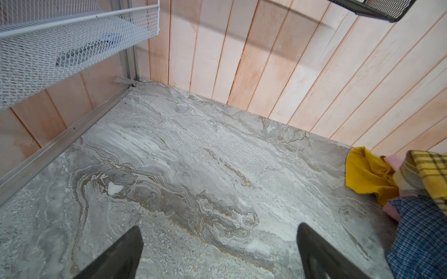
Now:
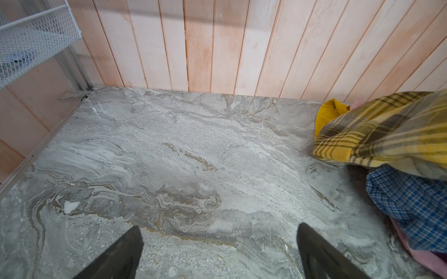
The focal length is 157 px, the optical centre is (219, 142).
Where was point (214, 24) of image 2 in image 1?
[270, 53]
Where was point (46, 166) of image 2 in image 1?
[94, 142]
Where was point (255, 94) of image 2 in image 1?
[288, 123]
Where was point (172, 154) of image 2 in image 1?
[212, 161]
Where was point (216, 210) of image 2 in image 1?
[254, 229]
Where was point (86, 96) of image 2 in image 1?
[132, 85]
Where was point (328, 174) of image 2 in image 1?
[360, 219]
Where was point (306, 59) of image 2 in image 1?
[345, 104]
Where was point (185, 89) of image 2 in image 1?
[223, 102]
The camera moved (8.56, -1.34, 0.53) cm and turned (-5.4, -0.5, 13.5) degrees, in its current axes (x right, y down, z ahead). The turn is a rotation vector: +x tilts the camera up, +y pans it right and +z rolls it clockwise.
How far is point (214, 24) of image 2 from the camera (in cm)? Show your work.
Match in image 1: (270, 53)
Lens distortion: small, but non-square pixels can throw off triangulation
Estimated depth ≈ 35.5 cm
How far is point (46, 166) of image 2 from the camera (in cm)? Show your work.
Match in image 1: (94, 142)
Lens distortion: small
With the camera's turn undone = (94, 142) rotated by (5.4, 0.5, -13.5) degrees = (98, 156)
Disparity in x = 98 - 46 = 52 px
Pixels from centre = 98 - 219 = -121 px
Depth = (focal length × move right - pixels from centre × move ahead) / disparity = (157 × 8.56 - (-121) × 0.53) / 52 = (1343.92 - (-64.13)) / 52 = 1408.05 / 52 = 27.1 cm
